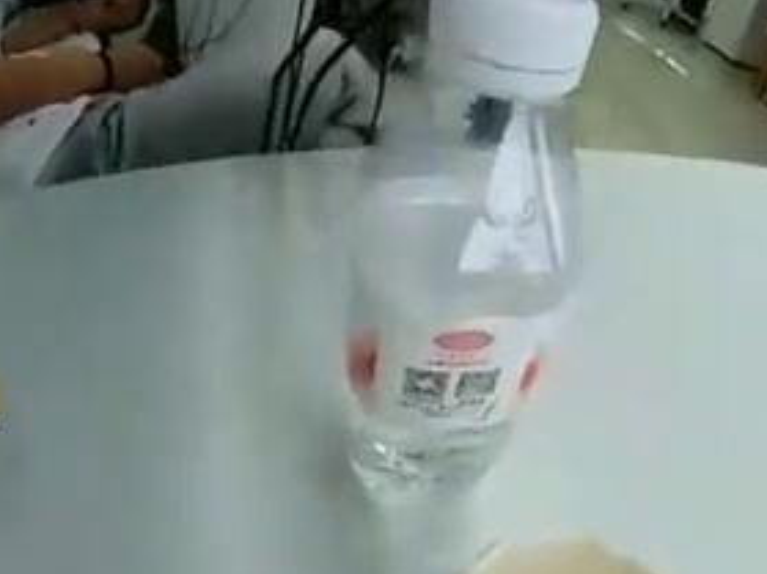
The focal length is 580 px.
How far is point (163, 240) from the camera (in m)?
0.287
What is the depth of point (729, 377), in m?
0.273
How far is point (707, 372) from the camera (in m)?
0.274
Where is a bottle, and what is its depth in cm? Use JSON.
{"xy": [468, 218], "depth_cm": 11.2}
